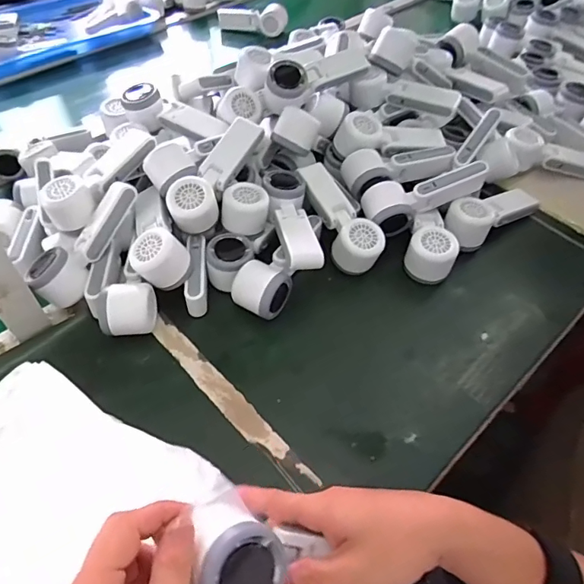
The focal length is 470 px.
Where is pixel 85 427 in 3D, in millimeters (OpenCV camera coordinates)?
(-191, 125, 429)

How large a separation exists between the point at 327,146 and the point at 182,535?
1.863 feet

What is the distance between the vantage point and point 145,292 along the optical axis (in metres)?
0.516

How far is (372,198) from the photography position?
0.620 metres

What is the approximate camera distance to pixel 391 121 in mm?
750

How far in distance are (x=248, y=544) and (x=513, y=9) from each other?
121.9 centimetres

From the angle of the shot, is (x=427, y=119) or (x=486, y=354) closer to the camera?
(x=486, y=354)

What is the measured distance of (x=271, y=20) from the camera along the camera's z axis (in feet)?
3.502

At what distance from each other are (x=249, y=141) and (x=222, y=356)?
0.903 ft

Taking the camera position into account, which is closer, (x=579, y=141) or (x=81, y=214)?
(x=81, y=214)

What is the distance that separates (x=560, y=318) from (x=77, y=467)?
1.819 feet

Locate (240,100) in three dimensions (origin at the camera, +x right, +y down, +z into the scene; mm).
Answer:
(-74, -272, 661)

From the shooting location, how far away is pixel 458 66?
33.19 inches

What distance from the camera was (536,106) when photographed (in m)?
0.809

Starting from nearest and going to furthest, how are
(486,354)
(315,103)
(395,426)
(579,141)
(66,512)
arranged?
(66,512) → (395,426) → (486,354) → (315,103) → (579,141)

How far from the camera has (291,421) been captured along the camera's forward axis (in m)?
0.497

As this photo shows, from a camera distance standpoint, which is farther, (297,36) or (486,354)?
(297,36)

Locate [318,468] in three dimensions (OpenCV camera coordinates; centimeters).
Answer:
(2.5, 17.4, 47.1)

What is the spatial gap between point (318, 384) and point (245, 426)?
0.092 m

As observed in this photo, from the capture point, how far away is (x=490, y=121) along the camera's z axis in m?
0.684

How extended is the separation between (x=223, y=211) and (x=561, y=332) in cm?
43.2

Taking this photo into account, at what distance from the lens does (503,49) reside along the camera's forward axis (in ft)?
3.194

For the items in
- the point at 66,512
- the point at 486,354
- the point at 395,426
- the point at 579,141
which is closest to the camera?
the point at 66,512
